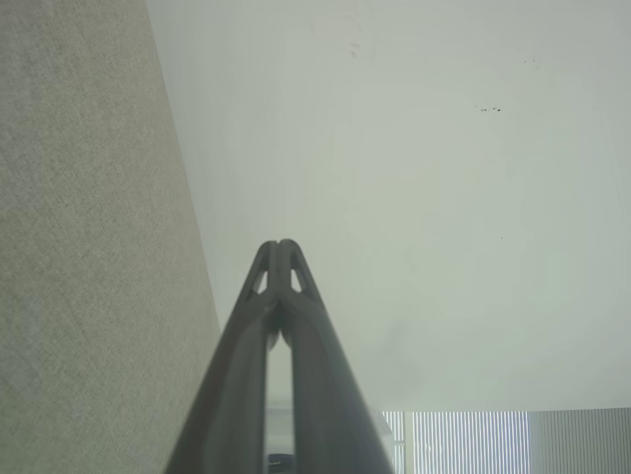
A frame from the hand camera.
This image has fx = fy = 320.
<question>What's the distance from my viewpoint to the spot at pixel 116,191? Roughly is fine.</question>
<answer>Roughly 22 centimeters</answer>
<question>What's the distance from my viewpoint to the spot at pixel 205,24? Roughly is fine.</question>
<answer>Roughly 46 centimeters</answer>
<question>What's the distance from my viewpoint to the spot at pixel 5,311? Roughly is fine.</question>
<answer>Roughly 13 centimeters</answer>
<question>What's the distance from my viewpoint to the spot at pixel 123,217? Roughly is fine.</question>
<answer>Roughly 23 centimeters</answer>
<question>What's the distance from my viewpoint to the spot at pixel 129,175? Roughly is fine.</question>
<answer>Roughly 24 centimeters</answer>
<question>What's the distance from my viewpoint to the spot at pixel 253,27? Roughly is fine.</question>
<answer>Roughly 47 centimeters</answer>
